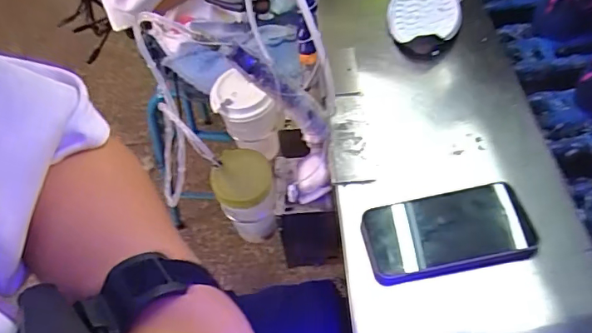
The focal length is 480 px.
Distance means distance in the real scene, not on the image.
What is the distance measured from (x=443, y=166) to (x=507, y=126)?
0.104 metres

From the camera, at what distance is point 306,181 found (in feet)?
1.927

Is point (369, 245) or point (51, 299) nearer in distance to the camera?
point (51, 299)

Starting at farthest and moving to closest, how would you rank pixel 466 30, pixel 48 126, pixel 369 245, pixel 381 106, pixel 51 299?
pixel 466 30 > pixel 381 106 > pixel 369 245 > pixel 48 126 > pixel 51 299

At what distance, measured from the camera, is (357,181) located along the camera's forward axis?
1.767ft

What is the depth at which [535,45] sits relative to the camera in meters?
0.699

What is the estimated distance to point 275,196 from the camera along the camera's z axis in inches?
24.64

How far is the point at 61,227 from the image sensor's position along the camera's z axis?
12.45 inches

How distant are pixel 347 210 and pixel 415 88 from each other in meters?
0.186

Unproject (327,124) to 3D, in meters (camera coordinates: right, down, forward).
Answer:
(0.037, -0.050, 0.576)

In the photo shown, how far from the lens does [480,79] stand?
2.031 feet

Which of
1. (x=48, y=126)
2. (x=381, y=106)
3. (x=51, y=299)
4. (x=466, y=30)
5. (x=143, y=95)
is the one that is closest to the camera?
(x=51, y=299)

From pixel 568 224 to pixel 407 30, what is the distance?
0.339 meters

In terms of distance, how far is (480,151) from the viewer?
557 millimetres

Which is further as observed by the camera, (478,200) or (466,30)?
(466,30)

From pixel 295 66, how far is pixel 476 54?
35.7cm

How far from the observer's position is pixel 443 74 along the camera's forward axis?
0.623 m

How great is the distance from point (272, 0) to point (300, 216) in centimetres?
46.8

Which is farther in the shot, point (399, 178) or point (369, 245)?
point (399, 178)

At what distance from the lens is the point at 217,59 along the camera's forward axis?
823mm

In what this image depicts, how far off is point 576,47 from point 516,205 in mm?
335

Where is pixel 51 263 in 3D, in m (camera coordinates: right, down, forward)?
(-0.159, 0.063, 0.314)

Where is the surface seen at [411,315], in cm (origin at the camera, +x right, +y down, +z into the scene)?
(13.7, 17.5, 56.7)
